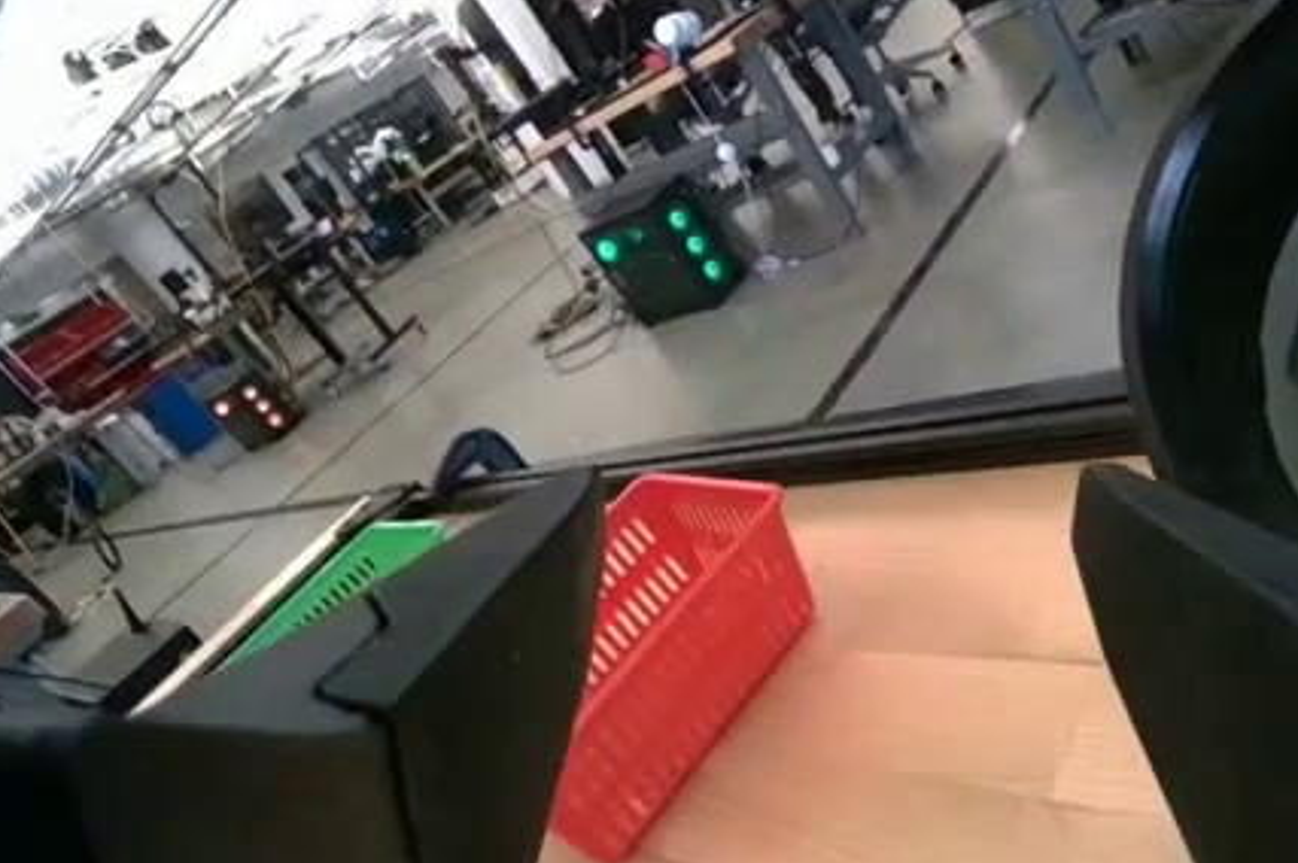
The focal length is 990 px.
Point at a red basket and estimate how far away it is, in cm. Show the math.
Pixel: (676, 621)
Endpoints: (665, 809), (725, 480)
Size in the image = sqrt((725 - 665)^2 + (809 - 480)^2) = 334 px
Real size: about 12.9 cm
Depth = focal length * real size / size in the image = 990 * 12.9 / 334 = 38.2 cm
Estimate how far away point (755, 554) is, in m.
0.38
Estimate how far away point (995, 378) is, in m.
2.21
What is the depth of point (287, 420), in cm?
574.4
